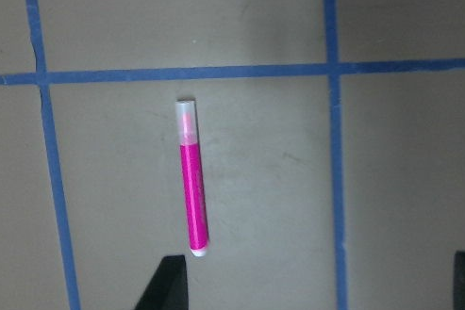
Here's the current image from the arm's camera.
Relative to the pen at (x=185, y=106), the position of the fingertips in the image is lower.
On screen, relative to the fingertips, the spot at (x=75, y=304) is lower.
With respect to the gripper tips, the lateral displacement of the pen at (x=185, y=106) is 9.1 cm to the left.
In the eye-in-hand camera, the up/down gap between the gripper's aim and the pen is 3.7 cm up.
